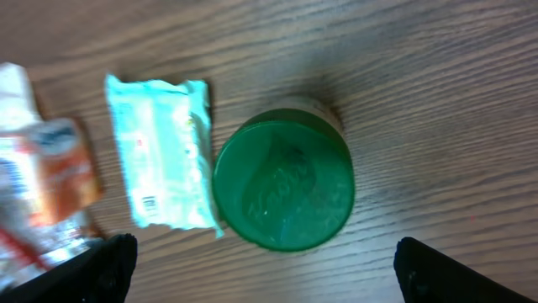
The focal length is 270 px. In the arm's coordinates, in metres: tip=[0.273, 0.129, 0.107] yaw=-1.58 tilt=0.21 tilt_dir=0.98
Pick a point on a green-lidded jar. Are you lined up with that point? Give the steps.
Green-lidded jar: at (284, 180)
Where the gripper would land: (278, 208)
Error right in the picture ~ 0.003 m
Error up in the picture ~ 0.013 m
Picture right, in the arm's axes = (cos(yaw), sin(yaw)) = (cos(-1.58), sin(-1.58)) = (-0.009, -1.000)
Picture up, in the arm's axes = (-sin(yaw), cos(yaw)) = (1.000, -0.009)
Move = error right * picture right + error up * picture up = 0.003 * (-0.009, -1.000) + 0.013 * (1.000, -0.009) = (0.013, -0.003) m
New position = tip + move = (0.273, 0.129) + (0.013, -0.003) = (0.286, 0.126) m
Distance to move = sqrt(0.013**2 + (-0.003)**2) = 0.013 m
Lined up (within 0.02 m)? 0.013 < 0.02, so yes
